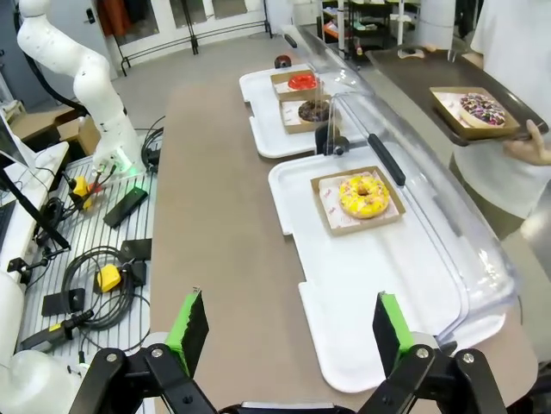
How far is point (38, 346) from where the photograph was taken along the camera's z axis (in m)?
0.561

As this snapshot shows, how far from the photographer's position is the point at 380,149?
0.385 meters

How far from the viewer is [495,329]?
37.1 cm

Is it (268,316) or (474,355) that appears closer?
(474,355)

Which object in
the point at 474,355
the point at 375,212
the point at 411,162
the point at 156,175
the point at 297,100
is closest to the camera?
the point at 474,355

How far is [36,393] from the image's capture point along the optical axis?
0.943ft

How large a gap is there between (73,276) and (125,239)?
185 millimetres

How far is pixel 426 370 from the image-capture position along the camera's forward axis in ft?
0.274

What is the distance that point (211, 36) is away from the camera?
3.592 m

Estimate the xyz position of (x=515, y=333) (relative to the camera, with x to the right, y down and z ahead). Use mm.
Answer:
(391, 194, 378)

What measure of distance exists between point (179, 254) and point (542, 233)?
196.6 cm

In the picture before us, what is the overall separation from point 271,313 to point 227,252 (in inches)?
5.71

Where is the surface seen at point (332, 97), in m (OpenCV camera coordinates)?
(0.100, -0.207, 0.525)

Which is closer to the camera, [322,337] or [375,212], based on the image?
[322,337]

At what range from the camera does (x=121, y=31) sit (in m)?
3.061

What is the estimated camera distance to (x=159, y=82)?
3007 millimetres

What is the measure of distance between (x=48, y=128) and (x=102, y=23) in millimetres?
1933

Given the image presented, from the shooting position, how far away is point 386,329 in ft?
0.382

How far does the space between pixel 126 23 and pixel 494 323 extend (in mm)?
4294

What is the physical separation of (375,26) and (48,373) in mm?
3502

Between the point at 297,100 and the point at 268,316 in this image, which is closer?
the point at 268,316

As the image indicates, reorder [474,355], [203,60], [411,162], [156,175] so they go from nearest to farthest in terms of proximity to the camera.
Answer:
[474,355] → [411,162] → [156,175] → [203,60]

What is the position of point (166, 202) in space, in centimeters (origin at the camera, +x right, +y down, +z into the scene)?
(-24.1, -2.7, 66.0)
